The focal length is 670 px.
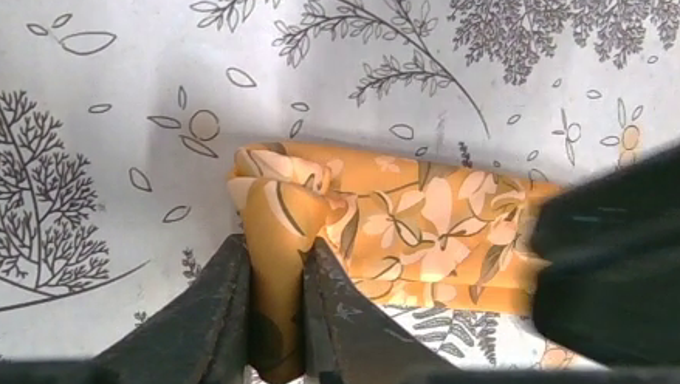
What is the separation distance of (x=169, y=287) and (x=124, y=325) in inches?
0.52

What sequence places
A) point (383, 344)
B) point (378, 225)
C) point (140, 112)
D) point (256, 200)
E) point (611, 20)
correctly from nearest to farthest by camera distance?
point (383, 344)
point (256, 200)
point (140, 112)
point (378, 225)
point (611, 20)

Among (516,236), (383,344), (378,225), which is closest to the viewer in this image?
(383,344)

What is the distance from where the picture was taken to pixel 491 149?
0.206 m

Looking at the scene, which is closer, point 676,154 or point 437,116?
point 676,154

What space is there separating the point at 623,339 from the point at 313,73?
0.091 metres

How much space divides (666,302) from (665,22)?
164mm

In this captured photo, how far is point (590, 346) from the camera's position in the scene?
0.120 metres

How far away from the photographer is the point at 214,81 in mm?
151

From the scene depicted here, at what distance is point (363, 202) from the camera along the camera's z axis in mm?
175

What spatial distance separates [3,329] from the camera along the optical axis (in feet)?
0.445

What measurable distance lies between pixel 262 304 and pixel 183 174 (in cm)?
4.2

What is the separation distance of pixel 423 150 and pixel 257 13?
6.4 cm

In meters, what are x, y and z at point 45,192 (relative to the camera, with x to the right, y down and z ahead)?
(-0.062, 0.000, 0.135)

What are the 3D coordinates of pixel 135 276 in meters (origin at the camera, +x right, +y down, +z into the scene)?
(-0.047, 0.019, 0.150)

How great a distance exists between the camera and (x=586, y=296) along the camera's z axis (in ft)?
0.380

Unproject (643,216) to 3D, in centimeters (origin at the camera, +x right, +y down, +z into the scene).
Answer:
(6.1, 0.5, 13.9)

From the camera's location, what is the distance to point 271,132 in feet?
0.533

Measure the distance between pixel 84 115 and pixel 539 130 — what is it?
0.142 m

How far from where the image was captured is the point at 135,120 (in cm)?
14.3

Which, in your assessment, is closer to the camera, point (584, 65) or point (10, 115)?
point (10, 115)

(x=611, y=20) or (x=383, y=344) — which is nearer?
(x=383, y=344)

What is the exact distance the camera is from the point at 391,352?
0.273 ft
